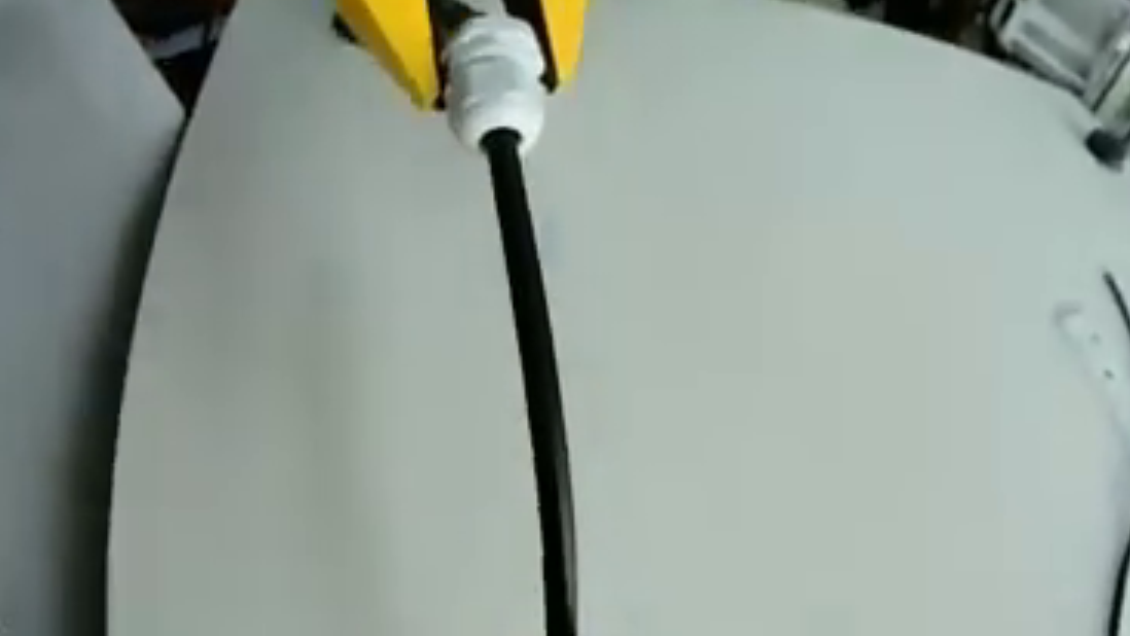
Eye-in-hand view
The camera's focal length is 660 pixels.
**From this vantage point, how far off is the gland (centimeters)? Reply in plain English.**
Roughly 11.7 cm.

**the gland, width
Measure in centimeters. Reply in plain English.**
Looks like 1.9 cm.

